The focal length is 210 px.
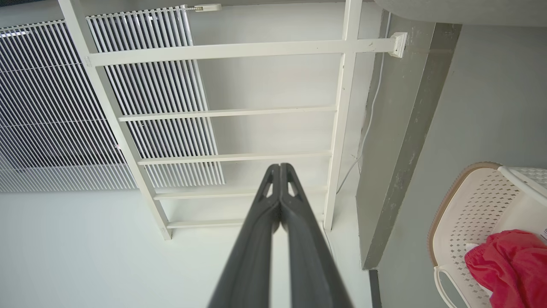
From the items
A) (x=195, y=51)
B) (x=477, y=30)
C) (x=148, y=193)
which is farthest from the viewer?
(x=148, y=193)

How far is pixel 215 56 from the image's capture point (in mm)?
666

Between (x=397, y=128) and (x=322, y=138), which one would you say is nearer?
(x=397, y=128)

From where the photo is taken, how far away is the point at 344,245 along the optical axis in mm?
1075

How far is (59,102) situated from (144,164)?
0.50 metres

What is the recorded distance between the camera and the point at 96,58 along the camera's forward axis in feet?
2.15

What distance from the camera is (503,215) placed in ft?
1.33

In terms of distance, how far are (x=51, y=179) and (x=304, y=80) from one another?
4.873 ft

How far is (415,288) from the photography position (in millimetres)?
745

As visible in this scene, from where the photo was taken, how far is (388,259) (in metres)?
0.94

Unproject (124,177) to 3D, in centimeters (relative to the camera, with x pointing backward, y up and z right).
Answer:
(-112.7, -13.2, -81.4)

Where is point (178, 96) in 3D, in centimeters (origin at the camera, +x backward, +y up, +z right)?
(-80.1, 21.7, -36.4)

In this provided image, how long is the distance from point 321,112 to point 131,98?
815mm

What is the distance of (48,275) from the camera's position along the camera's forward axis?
3.374 ft

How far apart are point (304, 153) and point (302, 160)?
0.28 meters

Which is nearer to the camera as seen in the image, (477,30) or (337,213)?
(477,30)

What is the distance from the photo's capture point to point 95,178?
1125 millimetres

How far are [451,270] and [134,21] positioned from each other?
114.9 centimetres

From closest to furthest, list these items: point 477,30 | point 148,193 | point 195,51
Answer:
1. point 477,30
2. point 195,51
3. point 148,193

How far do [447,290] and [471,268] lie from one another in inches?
10.82

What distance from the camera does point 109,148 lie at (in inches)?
40.52

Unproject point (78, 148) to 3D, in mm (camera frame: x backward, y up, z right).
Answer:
(-1024, 25, -982)
